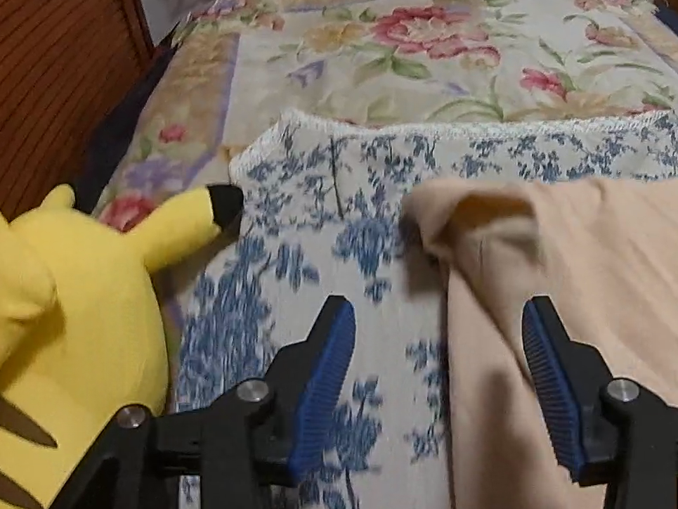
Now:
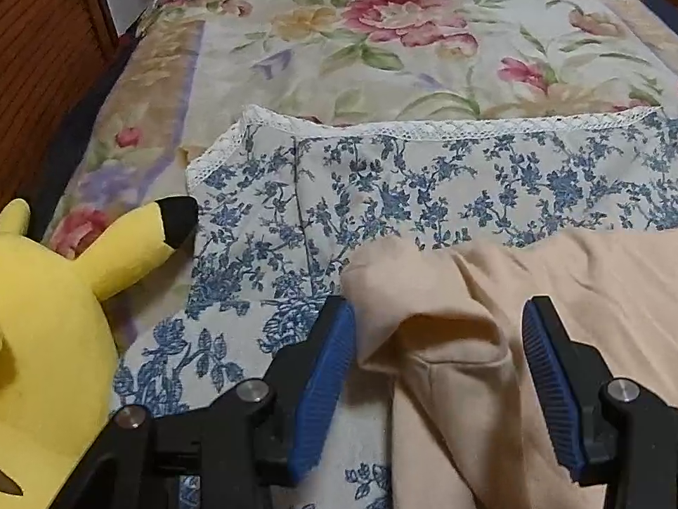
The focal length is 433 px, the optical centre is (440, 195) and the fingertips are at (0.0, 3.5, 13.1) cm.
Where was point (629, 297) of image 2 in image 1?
[637, 252]
